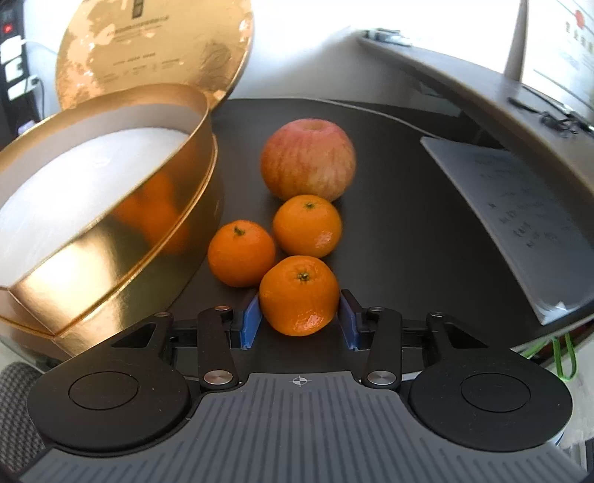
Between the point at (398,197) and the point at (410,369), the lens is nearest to the point at (410,369).
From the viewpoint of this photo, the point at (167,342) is 2.9 inches away.
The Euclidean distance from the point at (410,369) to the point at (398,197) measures 6.9 inches.
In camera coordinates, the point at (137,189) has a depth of 4.7 inches.
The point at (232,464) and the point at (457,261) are 8.9 inches apart.
